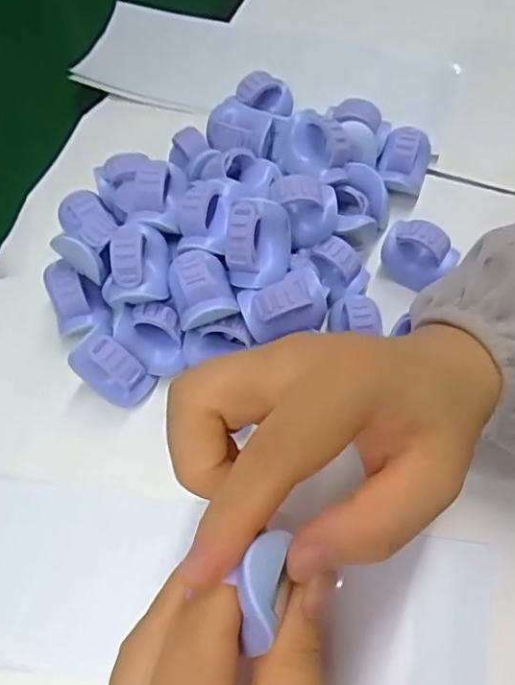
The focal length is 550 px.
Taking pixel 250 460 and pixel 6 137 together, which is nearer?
pixel 250 460

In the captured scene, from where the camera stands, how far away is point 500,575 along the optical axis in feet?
0.790

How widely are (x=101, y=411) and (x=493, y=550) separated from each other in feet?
0.707

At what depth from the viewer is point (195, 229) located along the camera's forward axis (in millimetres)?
297

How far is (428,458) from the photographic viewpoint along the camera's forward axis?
16.5 centimetres

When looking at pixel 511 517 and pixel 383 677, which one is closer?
pixel 383 677

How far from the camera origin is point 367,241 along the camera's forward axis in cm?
33.9

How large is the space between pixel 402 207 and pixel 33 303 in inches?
9.07

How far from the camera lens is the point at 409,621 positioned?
0.759 ft

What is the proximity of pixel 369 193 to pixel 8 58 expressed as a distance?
0.977 m

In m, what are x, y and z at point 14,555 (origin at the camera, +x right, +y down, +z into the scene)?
(-0.124, 0.110, 0.274)

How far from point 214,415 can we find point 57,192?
258mm

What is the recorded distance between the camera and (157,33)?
1.638 feet

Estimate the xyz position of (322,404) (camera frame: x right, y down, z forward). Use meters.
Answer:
(0.019, 0.019, 0.158)

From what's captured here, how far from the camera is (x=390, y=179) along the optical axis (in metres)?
0.348

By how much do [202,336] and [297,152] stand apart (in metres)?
0.117

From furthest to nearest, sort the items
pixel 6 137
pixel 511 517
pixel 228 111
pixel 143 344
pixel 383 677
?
pixel 6 137 > pixel 228 111 > pixel 143 344 > pixel 511 517 > pixel 383 677

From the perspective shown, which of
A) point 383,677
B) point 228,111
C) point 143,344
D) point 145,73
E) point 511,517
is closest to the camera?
point 383,677

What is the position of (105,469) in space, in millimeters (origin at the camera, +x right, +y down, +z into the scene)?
(-81, 70, 293)

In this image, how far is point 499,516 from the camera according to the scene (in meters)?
0.249

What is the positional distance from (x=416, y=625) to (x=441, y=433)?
0.119 m

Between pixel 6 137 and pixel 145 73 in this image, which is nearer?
pixel 145 73

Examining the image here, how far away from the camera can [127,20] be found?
19.49 inches
